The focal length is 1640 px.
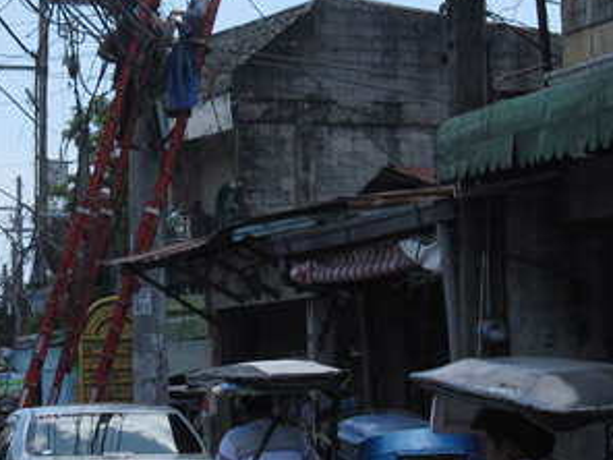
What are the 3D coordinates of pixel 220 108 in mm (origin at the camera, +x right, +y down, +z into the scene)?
(-1627, -2293, 30946)

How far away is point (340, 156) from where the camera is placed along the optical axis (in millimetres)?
31724

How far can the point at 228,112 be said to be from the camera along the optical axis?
101ft

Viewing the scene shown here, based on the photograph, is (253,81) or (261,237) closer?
(261,237)

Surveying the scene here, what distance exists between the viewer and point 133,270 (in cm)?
1789

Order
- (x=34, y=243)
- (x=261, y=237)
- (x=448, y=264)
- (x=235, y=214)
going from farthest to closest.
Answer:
(x=34, y=243), (x=235, y=214), (x=261, y=237), (x=448, y=264)

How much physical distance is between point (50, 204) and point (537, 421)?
49.4 meters

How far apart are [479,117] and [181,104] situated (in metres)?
6.15

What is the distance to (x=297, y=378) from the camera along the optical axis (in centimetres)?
822

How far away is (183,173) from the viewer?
32.8 meters

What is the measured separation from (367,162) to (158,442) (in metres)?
20.0

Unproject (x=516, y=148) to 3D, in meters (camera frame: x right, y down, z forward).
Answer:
(1.53, -0.60, 12.02)

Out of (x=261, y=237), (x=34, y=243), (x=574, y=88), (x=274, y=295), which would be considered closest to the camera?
(x=574, y=88)

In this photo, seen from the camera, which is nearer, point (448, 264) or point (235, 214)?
point (448, 264)

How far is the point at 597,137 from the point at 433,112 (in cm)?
2174

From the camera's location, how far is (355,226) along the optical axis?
15.3 meters

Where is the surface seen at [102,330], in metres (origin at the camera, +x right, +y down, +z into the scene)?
(-3.44, 1.69, 27.63)

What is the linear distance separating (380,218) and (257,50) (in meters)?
16.2

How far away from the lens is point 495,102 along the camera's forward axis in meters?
13.7

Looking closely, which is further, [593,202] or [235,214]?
[235,214]

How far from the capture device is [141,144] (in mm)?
18349

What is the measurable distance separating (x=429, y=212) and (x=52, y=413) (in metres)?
3.63

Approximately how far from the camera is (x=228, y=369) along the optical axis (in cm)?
857
